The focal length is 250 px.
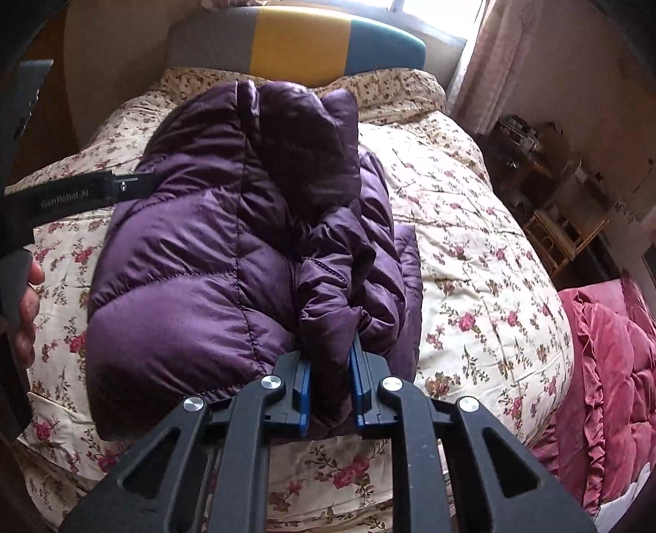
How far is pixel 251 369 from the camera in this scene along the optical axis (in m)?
0.106

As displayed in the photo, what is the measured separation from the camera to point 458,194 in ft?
1.367

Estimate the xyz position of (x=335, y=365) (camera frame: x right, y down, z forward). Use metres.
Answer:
(0.003, 0.035, 0.091)

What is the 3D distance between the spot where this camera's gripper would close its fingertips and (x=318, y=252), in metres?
0.048

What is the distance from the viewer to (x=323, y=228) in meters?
0.136

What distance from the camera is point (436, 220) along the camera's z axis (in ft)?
1.147

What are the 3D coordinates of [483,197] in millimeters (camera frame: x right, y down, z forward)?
(327, -161, 438)

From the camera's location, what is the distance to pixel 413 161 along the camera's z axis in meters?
0.453

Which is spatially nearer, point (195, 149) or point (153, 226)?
point (153, 226)

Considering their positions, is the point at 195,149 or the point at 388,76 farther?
the point at 388,76

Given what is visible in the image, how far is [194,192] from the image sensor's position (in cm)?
14.3

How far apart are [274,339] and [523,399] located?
28.6cm

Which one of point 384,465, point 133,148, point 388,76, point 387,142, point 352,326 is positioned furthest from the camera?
point 388,76

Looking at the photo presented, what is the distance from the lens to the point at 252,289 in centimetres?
12.9

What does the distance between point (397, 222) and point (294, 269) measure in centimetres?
22.6

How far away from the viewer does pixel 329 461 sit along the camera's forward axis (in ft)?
0.485

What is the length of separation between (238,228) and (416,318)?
0.476 ft

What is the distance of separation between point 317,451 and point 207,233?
0.165 meters

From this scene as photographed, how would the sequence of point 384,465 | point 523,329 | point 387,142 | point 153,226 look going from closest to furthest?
1. point 153,226
2. point 384,465
3. point 523,329
4. point 387,142

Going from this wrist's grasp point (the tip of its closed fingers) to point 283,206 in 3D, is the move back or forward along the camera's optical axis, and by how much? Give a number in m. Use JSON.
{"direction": "forward", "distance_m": 0.021}

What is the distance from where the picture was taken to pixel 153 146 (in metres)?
0.169

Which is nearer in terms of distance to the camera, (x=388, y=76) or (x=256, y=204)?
(x=256, y=204)

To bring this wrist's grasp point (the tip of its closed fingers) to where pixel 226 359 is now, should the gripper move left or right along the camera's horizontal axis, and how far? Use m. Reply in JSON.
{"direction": "left", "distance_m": 0.047}

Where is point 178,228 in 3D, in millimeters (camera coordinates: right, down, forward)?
(-87, -27, 126)

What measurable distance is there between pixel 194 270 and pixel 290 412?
0.093 meters

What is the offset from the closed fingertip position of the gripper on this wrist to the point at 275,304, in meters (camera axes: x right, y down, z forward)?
(-0.029, -0.021, 0.002)

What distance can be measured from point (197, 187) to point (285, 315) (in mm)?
103
